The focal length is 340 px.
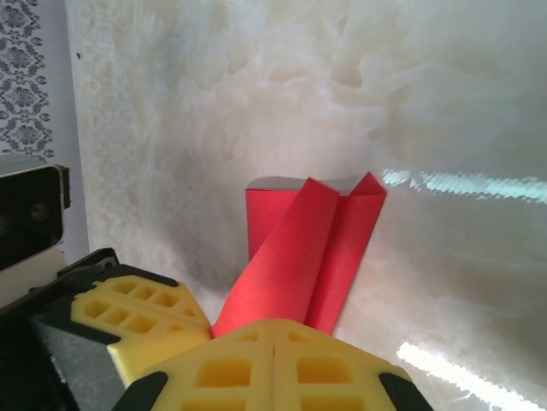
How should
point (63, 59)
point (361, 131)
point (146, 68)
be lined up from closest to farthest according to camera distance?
point (361, 131)
point (146, 68)
point (63, 59)

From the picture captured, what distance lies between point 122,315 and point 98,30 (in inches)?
14.30

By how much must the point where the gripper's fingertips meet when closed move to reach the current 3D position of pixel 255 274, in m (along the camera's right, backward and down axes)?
(-0.007, -0.021, -0.013)

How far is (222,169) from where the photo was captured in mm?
190

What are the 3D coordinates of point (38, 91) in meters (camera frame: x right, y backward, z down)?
(-0.378, -0.535, -0.190)

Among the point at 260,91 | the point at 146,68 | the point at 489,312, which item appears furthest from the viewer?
the point at 146,68

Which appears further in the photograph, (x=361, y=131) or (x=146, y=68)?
(x=146, y=68)

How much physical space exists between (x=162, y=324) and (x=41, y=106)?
22.15 inches

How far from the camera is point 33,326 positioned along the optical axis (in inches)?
5.33

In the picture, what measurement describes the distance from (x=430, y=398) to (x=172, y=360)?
0.084m

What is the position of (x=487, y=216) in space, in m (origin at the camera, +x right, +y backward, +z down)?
(0.056, -0.087, 0.002)

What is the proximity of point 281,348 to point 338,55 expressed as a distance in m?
0.099

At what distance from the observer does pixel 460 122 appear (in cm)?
9.0

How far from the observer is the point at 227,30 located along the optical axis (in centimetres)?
17.2

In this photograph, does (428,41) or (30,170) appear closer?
(428,41)

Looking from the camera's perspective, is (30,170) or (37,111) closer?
(30,170)

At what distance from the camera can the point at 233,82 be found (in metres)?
0.172

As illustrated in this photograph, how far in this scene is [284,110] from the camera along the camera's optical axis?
0.475 ft

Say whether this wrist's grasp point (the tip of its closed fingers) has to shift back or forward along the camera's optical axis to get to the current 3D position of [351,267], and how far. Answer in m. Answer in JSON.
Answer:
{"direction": "forward", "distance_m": 0.028}

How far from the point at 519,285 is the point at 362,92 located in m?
0.073

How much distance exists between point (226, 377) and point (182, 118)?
7.40 inches

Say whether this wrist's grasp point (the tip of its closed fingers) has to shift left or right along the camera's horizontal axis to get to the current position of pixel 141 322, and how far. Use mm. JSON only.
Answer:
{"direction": "left", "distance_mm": 57}

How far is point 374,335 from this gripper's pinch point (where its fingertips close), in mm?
45

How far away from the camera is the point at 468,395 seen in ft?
0.313

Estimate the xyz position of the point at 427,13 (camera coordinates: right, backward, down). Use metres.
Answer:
(0.043, -0.094, -0.055)

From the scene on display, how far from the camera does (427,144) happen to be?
0.098 meters

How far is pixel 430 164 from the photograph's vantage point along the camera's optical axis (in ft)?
0.321
